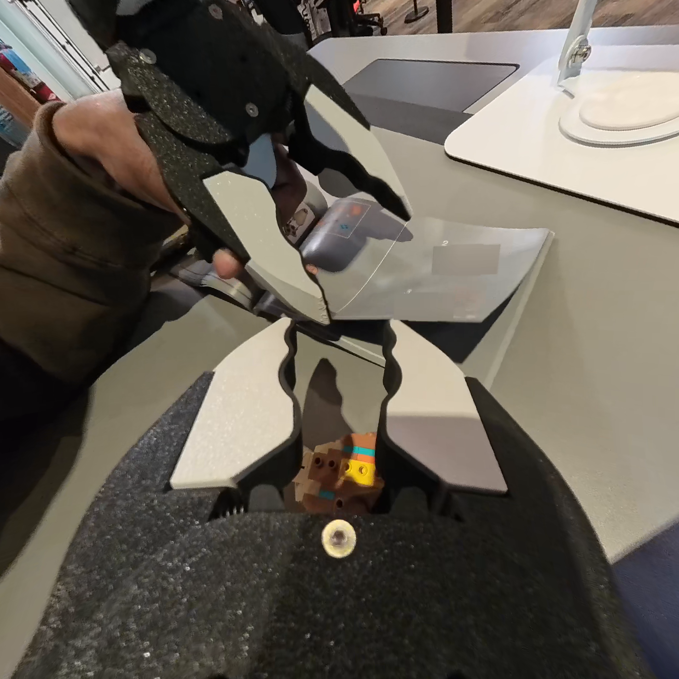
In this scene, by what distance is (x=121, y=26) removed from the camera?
0.11 meters

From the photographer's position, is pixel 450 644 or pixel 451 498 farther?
pixel 451 498

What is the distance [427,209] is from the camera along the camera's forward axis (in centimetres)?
23.9

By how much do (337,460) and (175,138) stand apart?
0.554 ft

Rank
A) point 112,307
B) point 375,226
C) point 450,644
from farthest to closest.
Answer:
point 112,307 → point 375,226 → point 450,644

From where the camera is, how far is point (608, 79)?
22.4cm

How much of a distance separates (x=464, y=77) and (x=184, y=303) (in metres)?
0.40

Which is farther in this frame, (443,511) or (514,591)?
(443,511)

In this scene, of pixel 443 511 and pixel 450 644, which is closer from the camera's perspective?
pixel 450 644

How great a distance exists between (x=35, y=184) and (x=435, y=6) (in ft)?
14.07

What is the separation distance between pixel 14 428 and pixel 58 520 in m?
0.12

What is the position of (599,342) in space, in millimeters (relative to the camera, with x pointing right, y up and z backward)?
(132, -2, -145)

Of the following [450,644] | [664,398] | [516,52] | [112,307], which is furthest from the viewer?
[516,52]

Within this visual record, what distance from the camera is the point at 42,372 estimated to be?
252 millimetres

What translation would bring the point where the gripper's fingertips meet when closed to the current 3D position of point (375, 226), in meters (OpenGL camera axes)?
(0.029, 0.082, -0.083)

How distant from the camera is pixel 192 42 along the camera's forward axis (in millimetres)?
125

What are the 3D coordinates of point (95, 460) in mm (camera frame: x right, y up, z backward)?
(-198, -98, -231)

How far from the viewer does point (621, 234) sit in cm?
16.9

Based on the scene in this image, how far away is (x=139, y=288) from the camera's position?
27.6 cm

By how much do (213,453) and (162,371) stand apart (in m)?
0.23

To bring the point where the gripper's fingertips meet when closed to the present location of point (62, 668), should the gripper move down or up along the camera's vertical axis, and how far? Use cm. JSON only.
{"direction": "down", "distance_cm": 5.1}

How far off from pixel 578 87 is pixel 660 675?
35.6 centimetres

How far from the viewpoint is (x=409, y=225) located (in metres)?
0.22

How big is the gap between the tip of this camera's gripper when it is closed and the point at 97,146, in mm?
173

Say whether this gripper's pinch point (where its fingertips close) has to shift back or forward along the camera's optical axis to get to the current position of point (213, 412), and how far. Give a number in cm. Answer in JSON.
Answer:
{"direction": "back", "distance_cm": 6.7}

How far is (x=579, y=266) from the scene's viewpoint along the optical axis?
16.8cm

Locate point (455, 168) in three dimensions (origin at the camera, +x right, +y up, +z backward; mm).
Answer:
(102, 150, -251)
